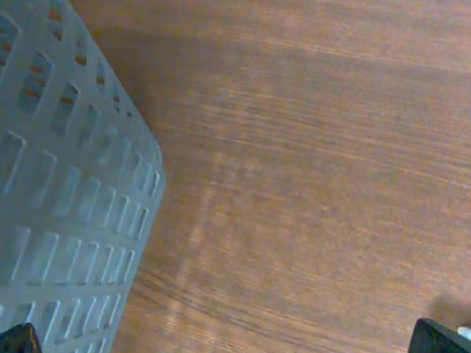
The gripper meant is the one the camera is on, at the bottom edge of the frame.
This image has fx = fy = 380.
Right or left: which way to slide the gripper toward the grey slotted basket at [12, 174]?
Left.
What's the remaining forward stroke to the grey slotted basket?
About 0.077m.
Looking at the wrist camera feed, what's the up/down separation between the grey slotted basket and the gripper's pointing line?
Up by 0.016m.
